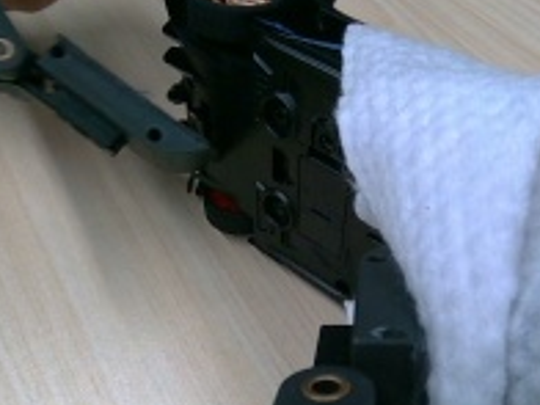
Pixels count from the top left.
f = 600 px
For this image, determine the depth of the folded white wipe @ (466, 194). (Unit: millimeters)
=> 78 millimeters.
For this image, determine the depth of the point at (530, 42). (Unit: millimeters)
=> 216 millimeters.
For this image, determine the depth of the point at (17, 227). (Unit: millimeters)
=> 197 millimeters.
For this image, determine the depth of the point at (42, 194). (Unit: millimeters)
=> 206 millimeters.
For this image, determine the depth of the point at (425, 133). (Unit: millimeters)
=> 83 millimeters.
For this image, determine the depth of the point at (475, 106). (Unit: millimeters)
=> 83 millimeters.
